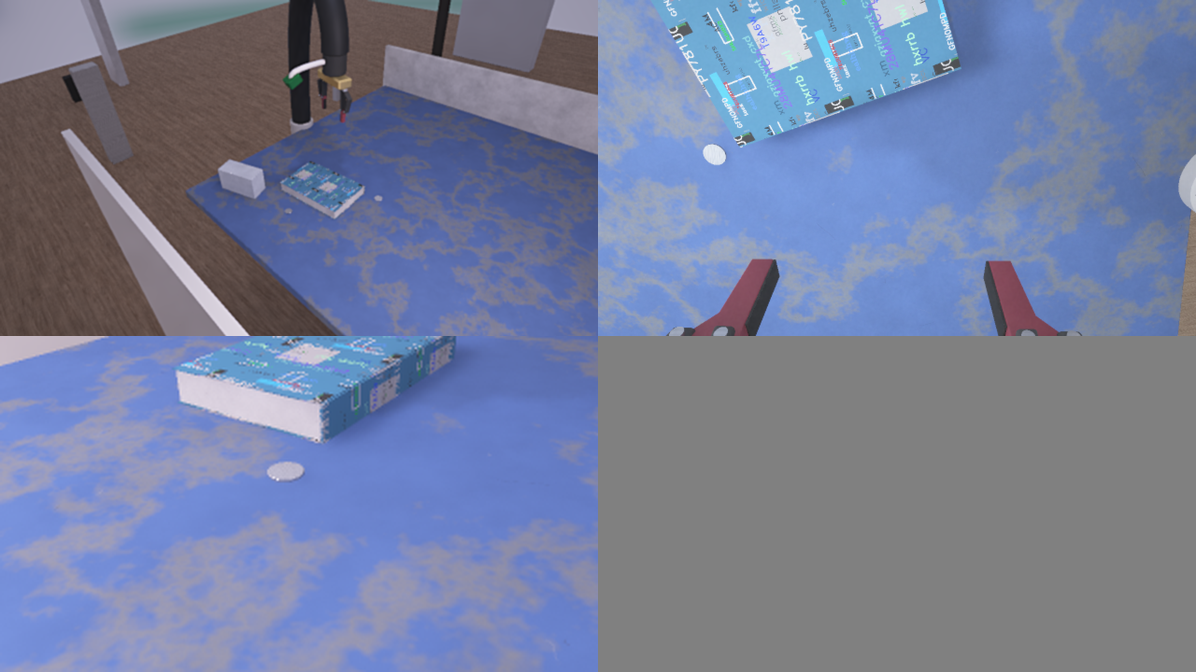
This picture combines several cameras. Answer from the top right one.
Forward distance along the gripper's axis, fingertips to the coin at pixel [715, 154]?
20.5 centimeters
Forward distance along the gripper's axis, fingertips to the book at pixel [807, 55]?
18.2 centimeters
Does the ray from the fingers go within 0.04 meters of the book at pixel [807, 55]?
Nope
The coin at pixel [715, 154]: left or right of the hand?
Left
